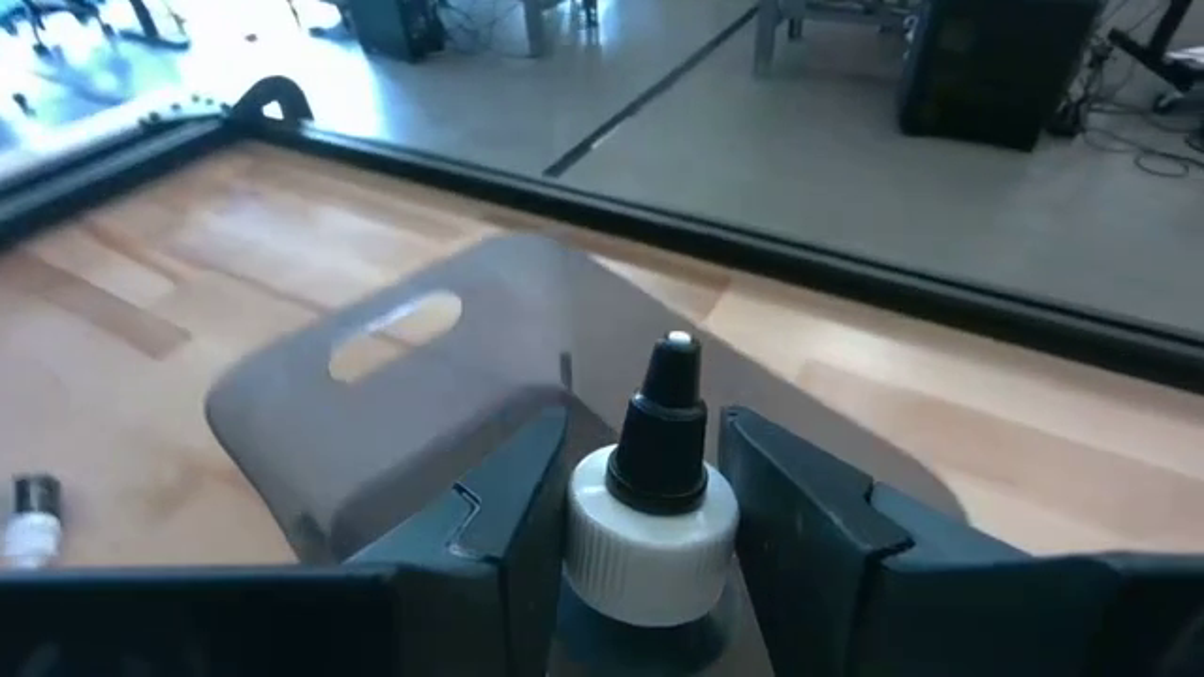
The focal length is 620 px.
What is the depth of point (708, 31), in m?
3.31
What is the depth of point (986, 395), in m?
0.28
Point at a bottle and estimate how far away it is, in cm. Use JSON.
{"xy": [653, 514], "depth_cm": 8.8}
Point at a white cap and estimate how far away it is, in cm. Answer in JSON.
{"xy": [646, 561], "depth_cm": 8.4}
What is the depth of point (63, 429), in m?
0.29
